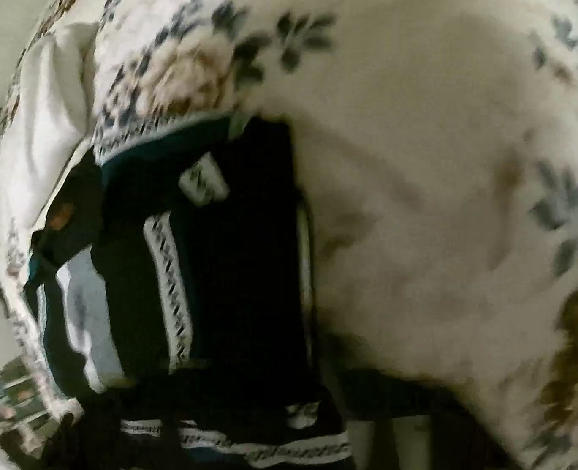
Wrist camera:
Q: How far into the scene is point (369, 148), counting from the camera?
[a] 11.3 cm
[b] 16.8 cm
A: [a] 11.3 cm
Q: what depth is the dark garment seen at (235, 255) at
[a] 12.0 cm
[b] 7.1 cm
[c] 20.3 cm
[d] 34.3 cm
A: [a] 12.0 cm
Q: camera distance: point (329, 45) less than point (215, 44)?
[a] Yes
[b] No
A: [a] Yes
Q: How much distance lies between the floral bedspread seen at (425, 171) and the dark garment seen at (235, 255), point to point?
[a] 3.0 cm
[b] 9.7 cm
[c] 5.4 cm
A: [b] 9.7 cm
Q: Please tell me whether point (337, 200) or point (165, 59) is farther from the camera.
[a] point (165, 59)
[b] point (337, 200)
A: [a] point (165, 59)
Q: what depth is the floral bedspread seen at (425, 171) at
[a] 6.8 cm
[b] 16.2 cm
[c] 10.5 cm
[d] 4.4 cm
A: [c] 10.5 cm
